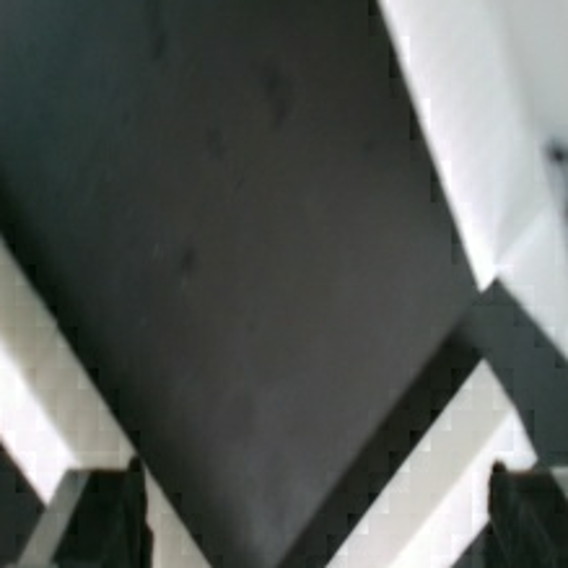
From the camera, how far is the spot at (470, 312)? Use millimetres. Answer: Estimated at 205 millimetres.
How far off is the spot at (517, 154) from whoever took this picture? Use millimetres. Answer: Roughly 190 millimetres from the viewpoint.
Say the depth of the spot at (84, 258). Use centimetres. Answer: It's about 19.7 centimetres away.
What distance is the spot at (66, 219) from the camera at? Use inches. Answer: Depth: 7.6 inches.
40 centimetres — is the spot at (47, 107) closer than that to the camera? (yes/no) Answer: yes
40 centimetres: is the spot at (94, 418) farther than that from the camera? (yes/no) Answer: no
